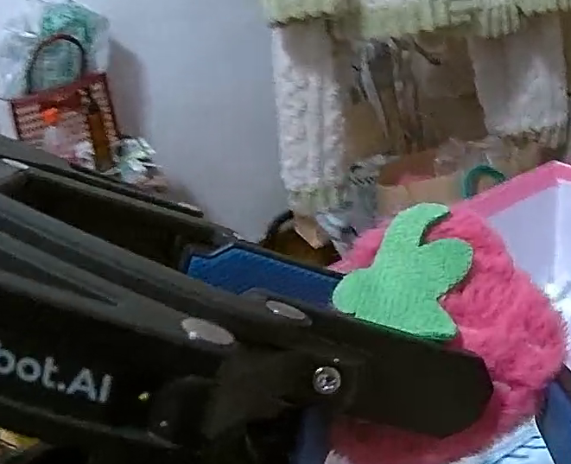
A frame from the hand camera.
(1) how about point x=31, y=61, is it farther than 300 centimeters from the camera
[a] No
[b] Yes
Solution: a
